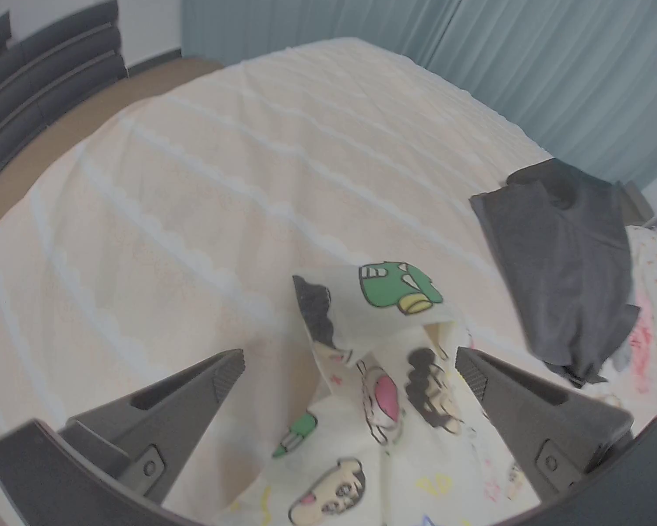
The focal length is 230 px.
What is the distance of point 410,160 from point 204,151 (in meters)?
0.25

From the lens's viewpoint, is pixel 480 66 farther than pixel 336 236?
Yes

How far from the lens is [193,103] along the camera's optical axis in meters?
0.24

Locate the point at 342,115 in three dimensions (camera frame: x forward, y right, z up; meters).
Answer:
(0.291, 0.017, 0.216)

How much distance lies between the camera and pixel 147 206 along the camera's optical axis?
0.535 ft

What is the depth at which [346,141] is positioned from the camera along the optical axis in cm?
26.1

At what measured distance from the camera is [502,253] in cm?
21.8

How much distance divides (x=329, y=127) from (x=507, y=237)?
0.26 m

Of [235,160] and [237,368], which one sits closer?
[237,368]

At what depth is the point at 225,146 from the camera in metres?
0.21

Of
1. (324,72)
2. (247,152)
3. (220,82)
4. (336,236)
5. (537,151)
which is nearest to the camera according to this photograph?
(336,236)

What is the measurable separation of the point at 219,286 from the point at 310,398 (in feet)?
0.31

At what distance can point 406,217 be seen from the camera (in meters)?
0.22

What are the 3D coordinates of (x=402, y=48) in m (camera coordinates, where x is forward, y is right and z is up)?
(0.772, 0.337, 1.023)

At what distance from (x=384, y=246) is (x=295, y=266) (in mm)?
82

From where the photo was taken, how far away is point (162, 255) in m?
0.15

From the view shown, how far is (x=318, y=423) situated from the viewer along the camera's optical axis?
0.416 ft

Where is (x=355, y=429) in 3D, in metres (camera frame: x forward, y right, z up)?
(0.127, 0.015, -0.106)

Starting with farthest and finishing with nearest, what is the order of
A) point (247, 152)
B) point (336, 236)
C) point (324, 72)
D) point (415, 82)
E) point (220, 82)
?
point (415, 82), point (324, 72), point (220, 82), point (247, 152), point (336, 236)

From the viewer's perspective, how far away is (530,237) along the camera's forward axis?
195 mm

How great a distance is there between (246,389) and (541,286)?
0.28m

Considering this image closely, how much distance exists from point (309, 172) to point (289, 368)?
177 millimetres

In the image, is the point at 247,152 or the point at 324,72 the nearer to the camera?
the point at 247,152
